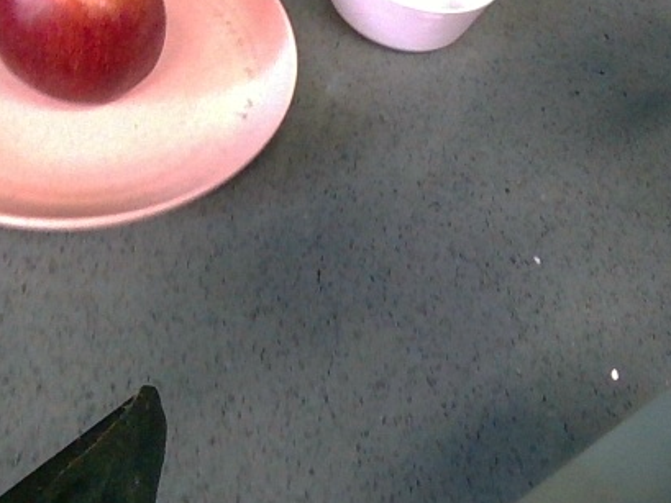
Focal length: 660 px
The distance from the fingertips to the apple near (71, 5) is 25 cm.
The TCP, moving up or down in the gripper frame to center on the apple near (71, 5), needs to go 3 cm up.
